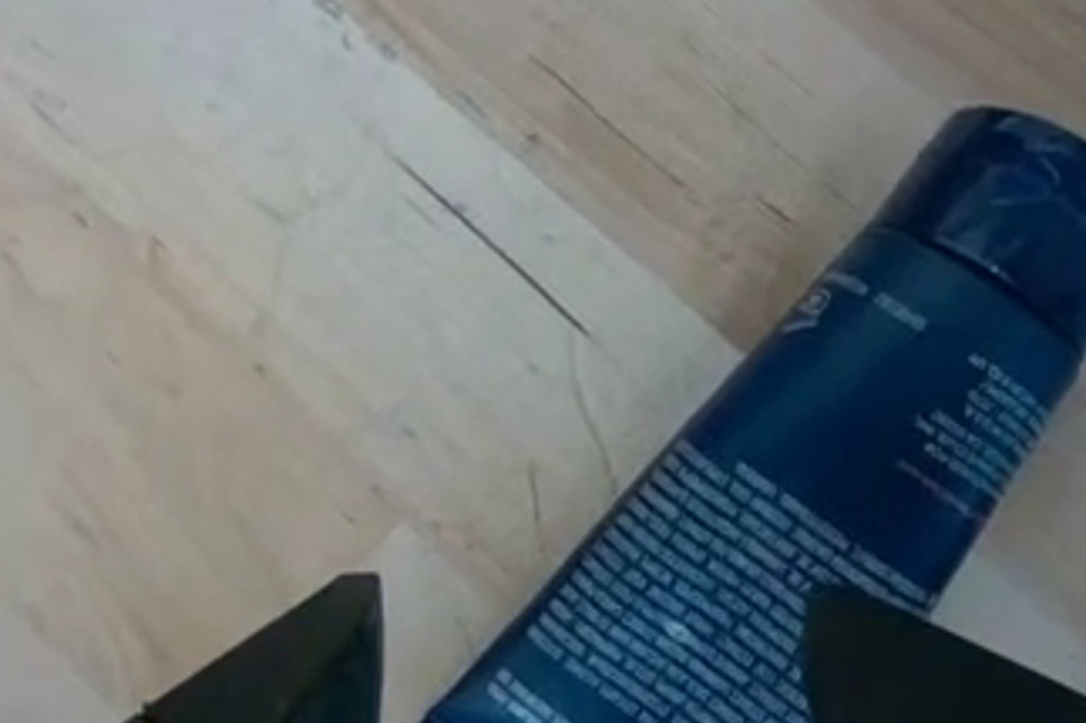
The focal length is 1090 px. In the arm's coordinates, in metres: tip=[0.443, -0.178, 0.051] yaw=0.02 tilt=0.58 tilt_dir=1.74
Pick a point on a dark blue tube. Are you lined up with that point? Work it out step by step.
Dark blue tube: at (808, 559)
Where the gripper would land: (599, 635)
Gap right in the picture ≈ 0.025 m
Gap up in the picture ≈ 0.008 m
Picture right, in the arm's axes = (cos(yaw), sin(yaw)) = (cos(0.02), sin(0.02)) = (1.000, 0.020)
Picture up, in the arm's axes = (-sin(yaw), cos(yaw)) = (-0.020, 1.000)
Move = gap right × picture right + gap up × picture up = 0.025 × (1.000, 0.020) + 0.008 × (-0.020, 1.000) = (0.025, 0.009) m
New position = tip + move = (0.443, -0.178) + (0.025, 0.009) = (0.468, -0.169) m
Length of the move = √(0.025² + 0.009²) = 0.027 m
Lined up (within 0.02 m)? 0.027 ≥ 0.02, so no
